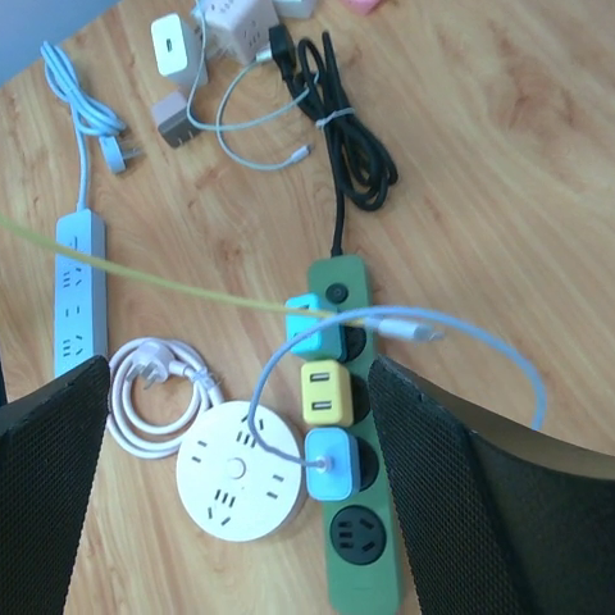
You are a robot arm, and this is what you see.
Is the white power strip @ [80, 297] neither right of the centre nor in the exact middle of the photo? Yes.
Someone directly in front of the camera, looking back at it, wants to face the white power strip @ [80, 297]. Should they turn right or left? Right.
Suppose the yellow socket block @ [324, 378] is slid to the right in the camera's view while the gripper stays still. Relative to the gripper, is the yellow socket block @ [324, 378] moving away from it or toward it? Away from it.
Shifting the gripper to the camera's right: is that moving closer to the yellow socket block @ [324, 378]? Yes.
